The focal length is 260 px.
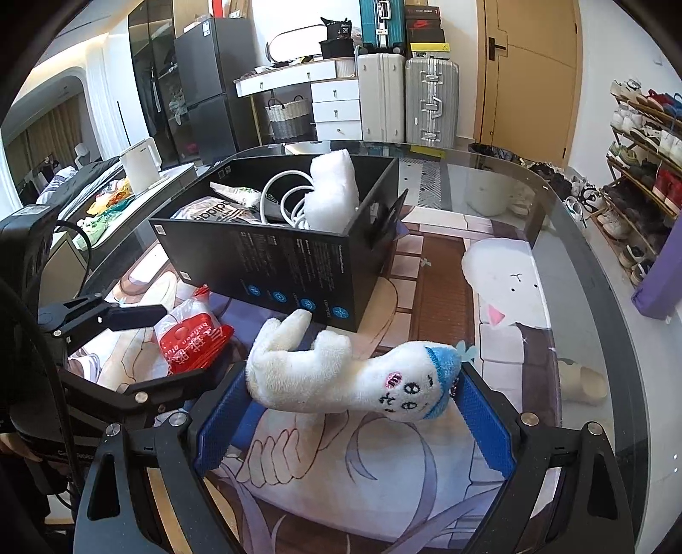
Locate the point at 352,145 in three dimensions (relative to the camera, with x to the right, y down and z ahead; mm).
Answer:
(-3, -314, 483)

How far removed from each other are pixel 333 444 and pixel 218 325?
10.6 cm

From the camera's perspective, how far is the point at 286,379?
0.314 feet

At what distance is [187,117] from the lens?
5.534 feet

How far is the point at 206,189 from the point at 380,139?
1.746m

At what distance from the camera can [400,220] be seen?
0.839 feet

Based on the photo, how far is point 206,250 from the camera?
0.159 metres

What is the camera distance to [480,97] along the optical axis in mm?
1460

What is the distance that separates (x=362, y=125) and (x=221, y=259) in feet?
5.955

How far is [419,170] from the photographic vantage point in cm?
38.0

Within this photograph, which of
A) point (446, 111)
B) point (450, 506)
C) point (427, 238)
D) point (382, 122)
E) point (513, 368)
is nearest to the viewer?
point (450, 506)

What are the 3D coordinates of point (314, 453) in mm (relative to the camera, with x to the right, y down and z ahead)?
(-21, 82, 118)

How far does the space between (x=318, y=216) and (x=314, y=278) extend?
33 mm

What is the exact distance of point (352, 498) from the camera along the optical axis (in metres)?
0.101

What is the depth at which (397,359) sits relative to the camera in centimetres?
9.8

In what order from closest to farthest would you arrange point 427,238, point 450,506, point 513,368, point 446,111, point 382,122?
point 450,506
point 513,368
point 427,238
point 446,111
point 382,122

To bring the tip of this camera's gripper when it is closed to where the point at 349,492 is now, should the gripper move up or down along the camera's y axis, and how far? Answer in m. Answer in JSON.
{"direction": "down", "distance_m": 0.061}

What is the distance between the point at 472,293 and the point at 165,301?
267 millimetres

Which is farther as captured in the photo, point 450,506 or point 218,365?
point 218,365

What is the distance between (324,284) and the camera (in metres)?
0.142

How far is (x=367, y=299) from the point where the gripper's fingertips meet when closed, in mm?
60

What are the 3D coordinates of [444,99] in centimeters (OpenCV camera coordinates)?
(57.1, -123.7, 123.5)

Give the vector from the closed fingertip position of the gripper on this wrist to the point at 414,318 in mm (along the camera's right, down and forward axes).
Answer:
(40, -21, 45)

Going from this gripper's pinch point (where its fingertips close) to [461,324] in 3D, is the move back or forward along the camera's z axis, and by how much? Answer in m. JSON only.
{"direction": "forward", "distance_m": 0.038}

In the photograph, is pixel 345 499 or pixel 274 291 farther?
pixel 274 291

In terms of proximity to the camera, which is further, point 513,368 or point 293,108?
point 293,108

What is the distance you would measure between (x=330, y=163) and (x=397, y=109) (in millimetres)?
1721
